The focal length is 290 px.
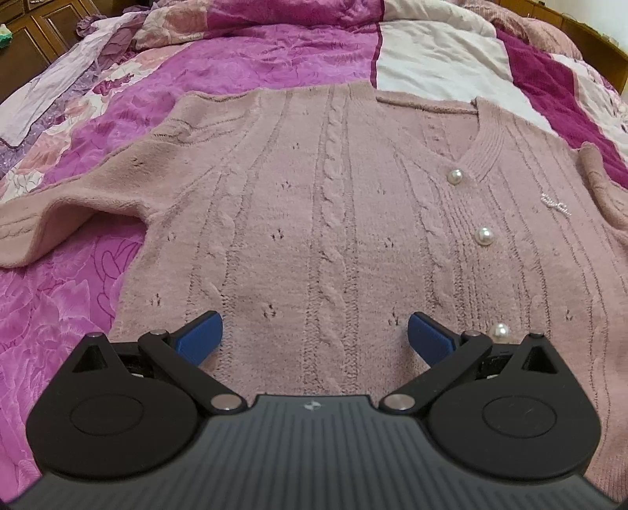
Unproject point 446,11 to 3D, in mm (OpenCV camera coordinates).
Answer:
(299, -532, 454)

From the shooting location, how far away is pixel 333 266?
0.174 metres

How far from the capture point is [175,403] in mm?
54

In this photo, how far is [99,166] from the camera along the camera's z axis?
18.6 centimetres

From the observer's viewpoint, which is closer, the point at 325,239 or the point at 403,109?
the point at 325,239

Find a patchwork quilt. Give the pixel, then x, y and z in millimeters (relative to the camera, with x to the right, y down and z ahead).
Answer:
(243, 79), at (-96, -229, 346)

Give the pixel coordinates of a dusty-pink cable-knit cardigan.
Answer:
(334,220)

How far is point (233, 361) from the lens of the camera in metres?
0.145

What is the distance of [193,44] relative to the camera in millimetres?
504

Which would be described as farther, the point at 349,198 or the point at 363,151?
the point at 363,151

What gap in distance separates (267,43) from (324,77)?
0.218 metres

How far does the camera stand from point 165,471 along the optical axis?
36 millimetres

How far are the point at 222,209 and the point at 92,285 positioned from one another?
0.374 feet

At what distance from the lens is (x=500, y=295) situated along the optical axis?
0.157m

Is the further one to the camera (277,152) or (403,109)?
(403,109)

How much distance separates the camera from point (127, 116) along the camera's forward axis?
31.0 cm

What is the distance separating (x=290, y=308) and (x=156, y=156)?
0.548 ft

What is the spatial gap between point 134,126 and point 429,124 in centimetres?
34.5

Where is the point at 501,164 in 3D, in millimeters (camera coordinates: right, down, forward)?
(184, -81, 239)
